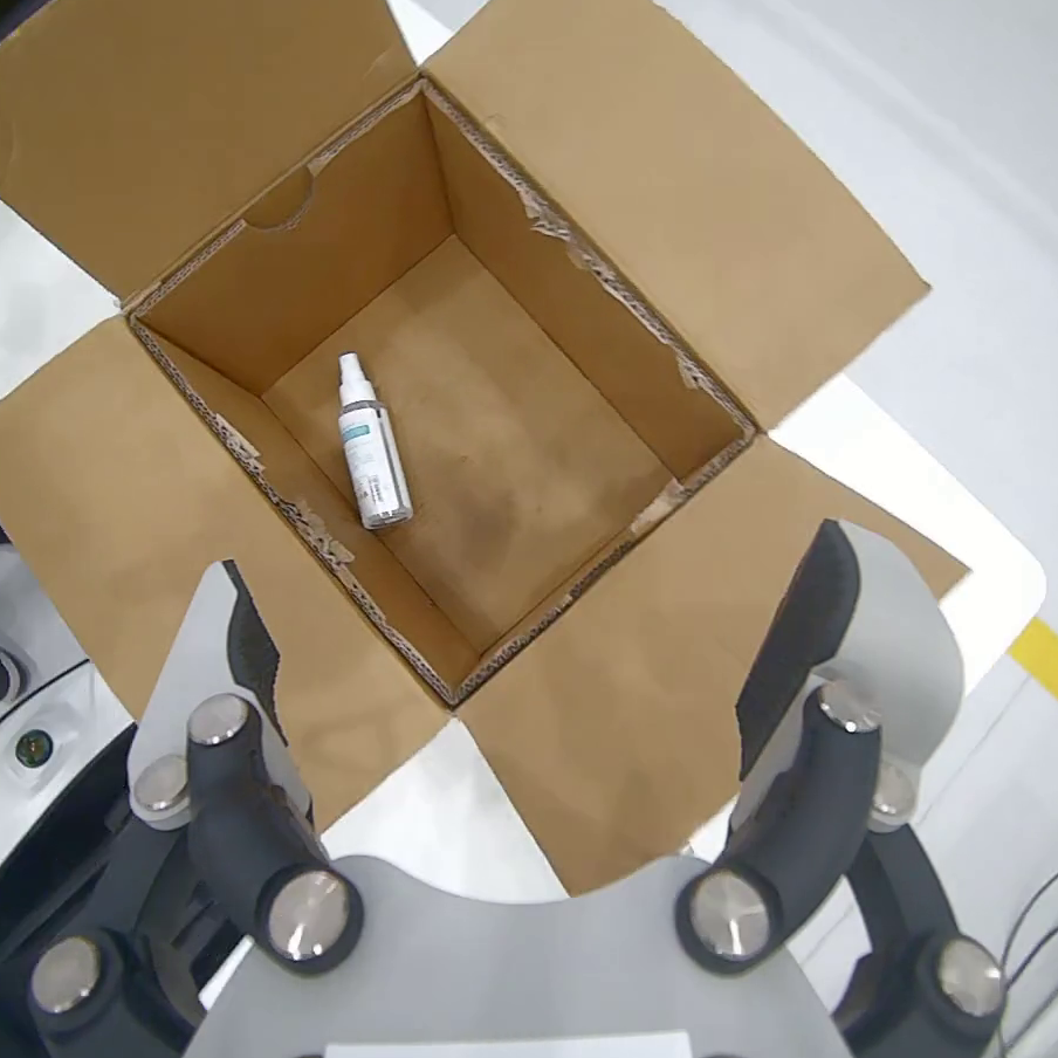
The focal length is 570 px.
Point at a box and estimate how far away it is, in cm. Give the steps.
Location: (565, 178)
Edges: (101, 671), (727, 70)
Size in the image = √((727 - 101)² + (671 - 70)²) = 868 px
Actual size ≈ 47.7 cm
Depth = focal length × actual size / size in the image = 570 × 47.7 / 868 = 31.3 cm
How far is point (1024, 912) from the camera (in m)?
0.997
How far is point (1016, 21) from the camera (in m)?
1.206
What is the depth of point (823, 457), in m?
0.483
